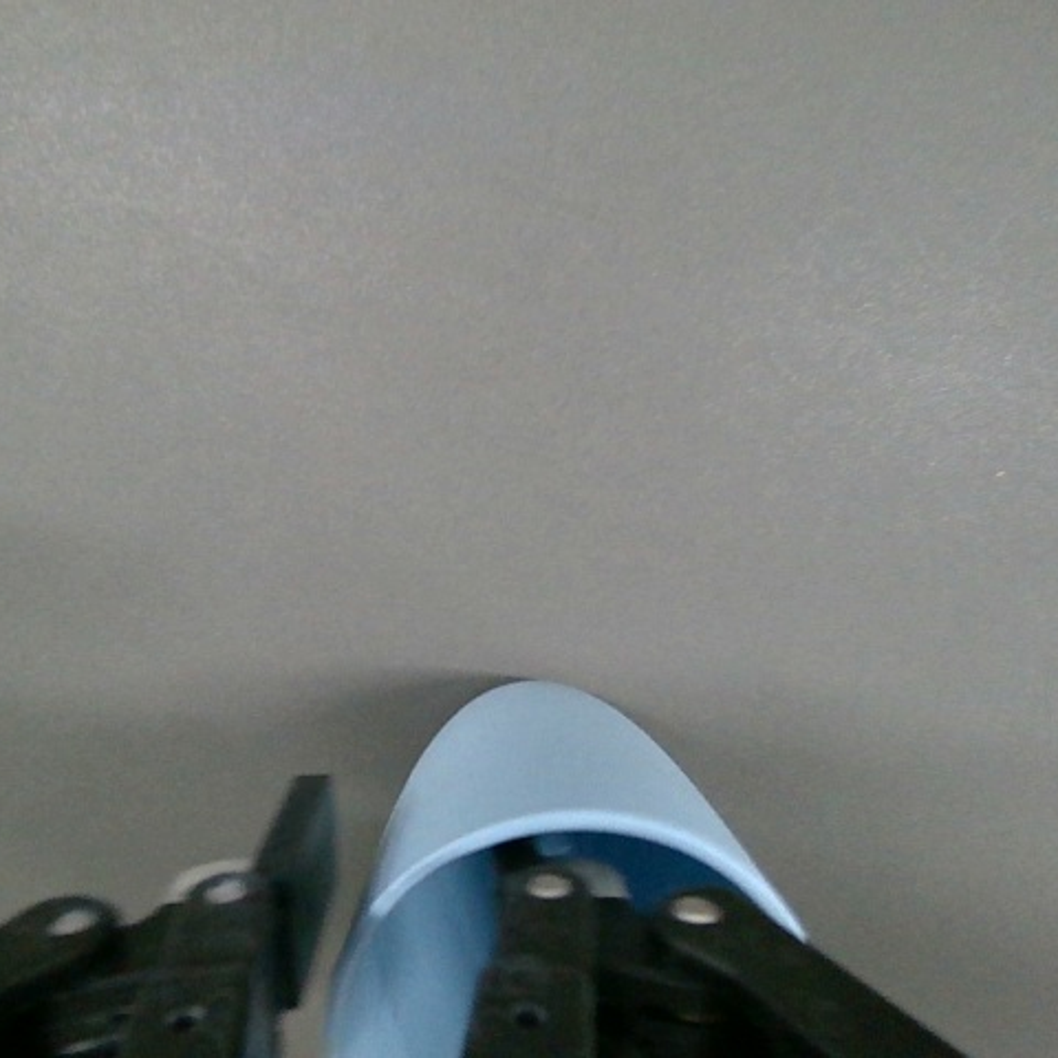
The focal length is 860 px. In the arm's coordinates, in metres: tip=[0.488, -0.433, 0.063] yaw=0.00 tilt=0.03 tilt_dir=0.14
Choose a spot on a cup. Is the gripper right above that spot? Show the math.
Cup: pixel (525, 761)
Going straight down, the gripper lands at: (419, 746)
Gap right in the image ≈ 0.021 m
Gap up in the image ≈ 0.023 m
Image right, in the arm's axes = (cos(yaw), sin(yaw)) = (cos(0.00), sin(0.00)) = (1.000, 0.000)
Image up, in the arm's axes = (-sin(yaw), cos(yaw)) = (0.000, 1.000)
Move = gap right * image right + gap up * image up = 0.021 * (1.000, 0.000) + 0.023 * (0.000, 1.000) = (0.021, 0.023) m
New position = tip + move = (0.488, -0.433) + (0.021, 0.023) = (0.509, -0.410) m
Length of the move = sqrt(0.021^2 + 0.023^2) = 0.031 m
Lined up (within 0.02 m)? 0.031 >= 0.02, so no
